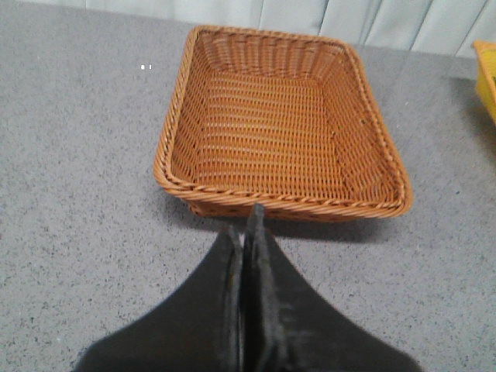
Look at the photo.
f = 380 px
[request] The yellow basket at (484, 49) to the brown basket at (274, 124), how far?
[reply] Roughly 38cm.
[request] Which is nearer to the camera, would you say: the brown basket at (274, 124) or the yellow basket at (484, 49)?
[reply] The brown basket.
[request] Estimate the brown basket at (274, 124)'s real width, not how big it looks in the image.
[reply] Roughly 24cm.
